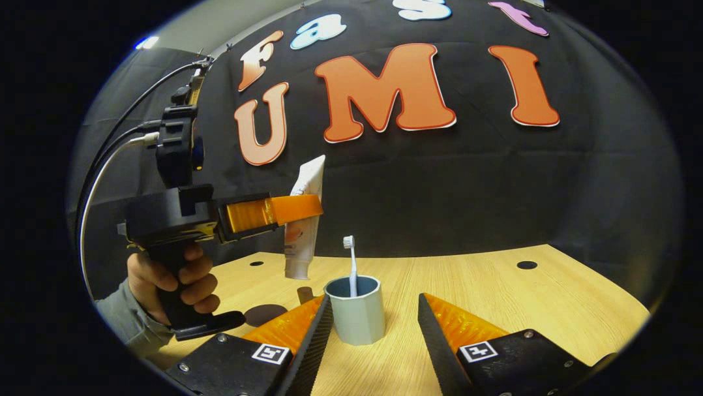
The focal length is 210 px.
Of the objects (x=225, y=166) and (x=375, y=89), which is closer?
(x=375, y=89)

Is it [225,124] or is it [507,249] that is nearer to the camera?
[507,249]

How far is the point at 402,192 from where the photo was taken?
0.530 metres

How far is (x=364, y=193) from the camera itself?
0.568 meters

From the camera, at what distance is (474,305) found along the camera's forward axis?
259 mm

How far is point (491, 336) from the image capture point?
62mm

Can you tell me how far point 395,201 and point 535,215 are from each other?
40.6 cm

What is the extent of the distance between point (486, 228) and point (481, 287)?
0.217 metres

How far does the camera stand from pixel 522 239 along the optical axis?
16.87 inches

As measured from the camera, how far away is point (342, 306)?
218mm

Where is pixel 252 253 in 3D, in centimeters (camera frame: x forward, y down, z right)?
(79.0, 25.8, -42.6)

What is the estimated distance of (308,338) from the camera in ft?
0.271

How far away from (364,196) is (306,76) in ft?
1.527

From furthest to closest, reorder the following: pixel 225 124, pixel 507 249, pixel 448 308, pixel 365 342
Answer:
1. pixel 225 124
2. pixel 507 249
3. pixel 365 342
4. pixel 448 308

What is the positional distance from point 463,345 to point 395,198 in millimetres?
488

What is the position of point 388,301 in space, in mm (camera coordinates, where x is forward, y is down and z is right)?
(338, 217, 66)

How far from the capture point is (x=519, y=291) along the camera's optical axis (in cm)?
24.8
